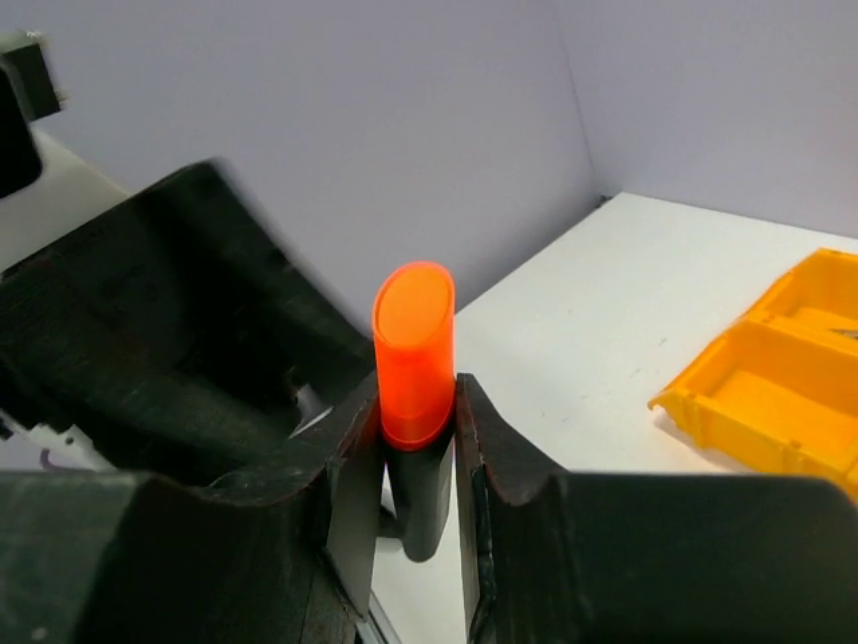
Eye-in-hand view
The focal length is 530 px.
<question>Looking at the picture, what's the actual width of the orange-capped highlighter located at (x=416, y=302)?</question>
<answer>17 mm</answer>
<question>length the orange-capped highlighter located at (x=416, y=302) please</question>
<answer>45 mm</answer>
<question>Estimate how far from the lens the orange-capped highlighter located at (x=416, y=302) is.</question>
<answer>111 mm</answer>
